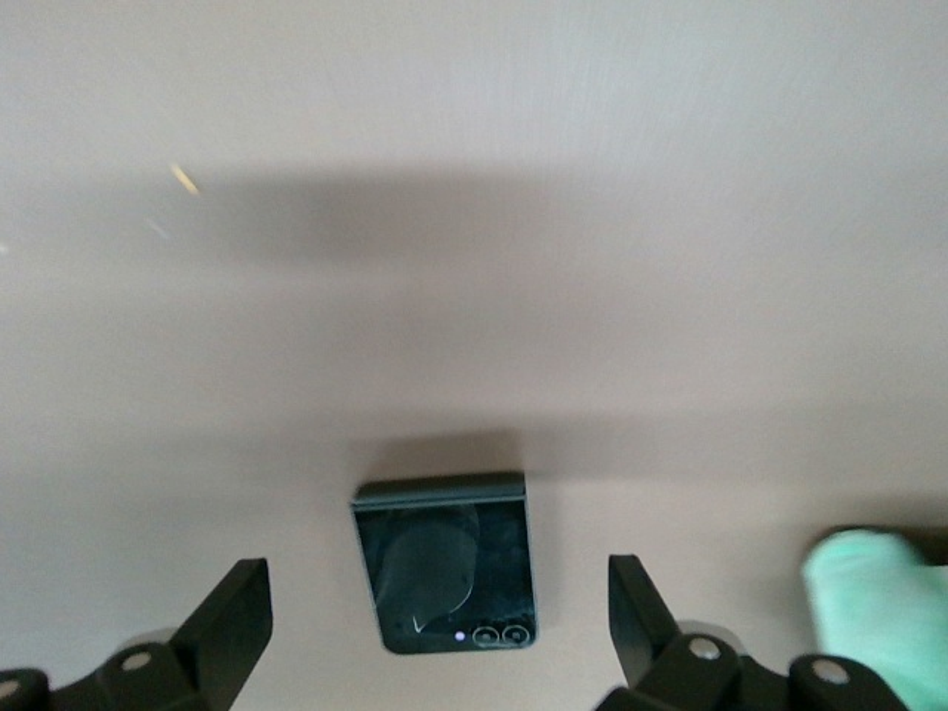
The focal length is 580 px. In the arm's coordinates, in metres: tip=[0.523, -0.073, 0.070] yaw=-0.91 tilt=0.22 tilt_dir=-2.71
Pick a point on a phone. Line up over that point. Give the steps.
Phone: pixel (445, 563)
Spot straight below the gripper: (458, 440)
Error right in the image ≈ -0.005 m
Error up in the image ≈ -0.049 m
Image right, in the arm's axes = (cos(yaw), sin(yaw)) = (cos(-0.91), sin(-0.91)) = (0.614, -0.790)
Image up, in the arm's axes = (-sin(yaw), cos(yaw)) = (0.790, 0.614)
Move = error right * image right + error up * image up = -0.005 * (0.614, -0.790) + (-0.049) * (0.790, 0.614) = (-0.042, -0.026) m
Target = tip + move = (0.523, -0.073) + (-0.042, -0.026) = (0.481, -0.099) m
Distance to move = sqrt((-0.042)^2 + (-0.026)^2) = 0.049 m
Lined up before moving (within 0.02 m)? 0.049 >= 0.02, so no
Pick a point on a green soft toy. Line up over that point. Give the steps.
Green soft toy: pixel (880, 605)
Spot straight below the gripper: (458, 440)
Error right in the image ≈ 0.157 m
Error up in the image ≈ -0.045 m
Image right, in the arm's axes = (cos(yaw), sin(yaw)) = (cos(-0.91), sin(-0.91)) = (0.614, -0.790)
Image up, in the arm's axes = (-sin(yaw), cos(yaw)) = (0.790, 0.614)
Move = error right * image right + error up * image up = 0.157 * (0.614, -0.790) + (-0.045) * (0.790, 0.614) = (0.061, -0.152) m
Target = tip + move = (0.523, -0.073) + (0.061, -0.152) = (0.584, -0.225) m
Distance to move = sqrt(0.061^2 + (-0.152)^2) = 0.164 m
Lined up before moving (within 0.02 m)? 0.164 >= 0.02, so no
